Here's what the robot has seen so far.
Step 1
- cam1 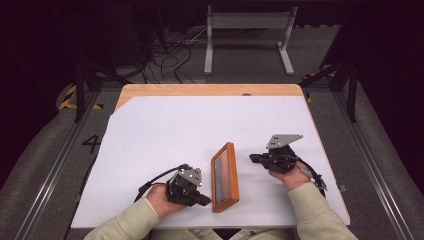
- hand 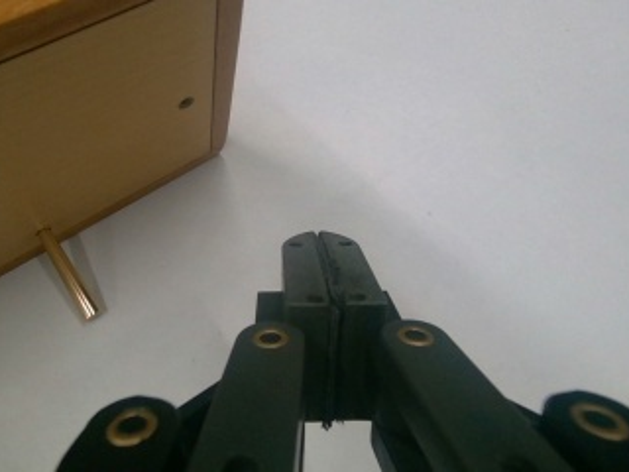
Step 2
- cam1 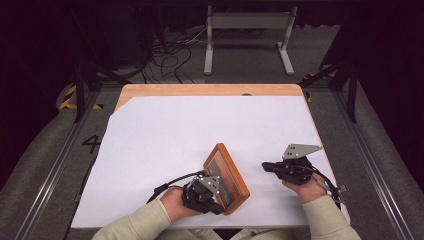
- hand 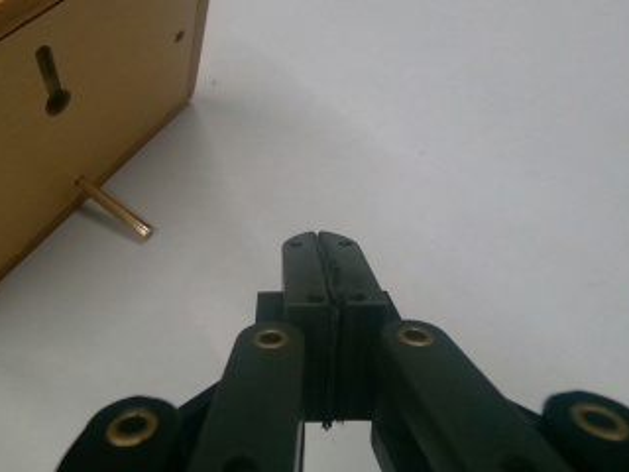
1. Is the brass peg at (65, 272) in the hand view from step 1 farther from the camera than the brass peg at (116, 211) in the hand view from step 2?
no
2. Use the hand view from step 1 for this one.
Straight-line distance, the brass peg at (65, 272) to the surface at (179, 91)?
approx. 8.3 cm
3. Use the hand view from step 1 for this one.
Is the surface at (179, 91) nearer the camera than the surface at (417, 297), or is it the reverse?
the surface at (179, 91)
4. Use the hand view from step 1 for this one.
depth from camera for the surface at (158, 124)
approx. 15.1 cm
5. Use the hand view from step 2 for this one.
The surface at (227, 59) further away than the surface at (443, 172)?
yes
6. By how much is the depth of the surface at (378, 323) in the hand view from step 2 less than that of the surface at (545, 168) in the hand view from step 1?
12.3 cm
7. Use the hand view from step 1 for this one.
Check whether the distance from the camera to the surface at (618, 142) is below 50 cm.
yes
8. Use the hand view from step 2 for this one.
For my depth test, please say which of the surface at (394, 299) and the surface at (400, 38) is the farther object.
the surface at (400, 38)
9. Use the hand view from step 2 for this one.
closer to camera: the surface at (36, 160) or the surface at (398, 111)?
the surface at (36, 160)
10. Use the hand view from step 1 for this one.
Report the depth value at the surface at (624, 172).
approx. 20.1 cm
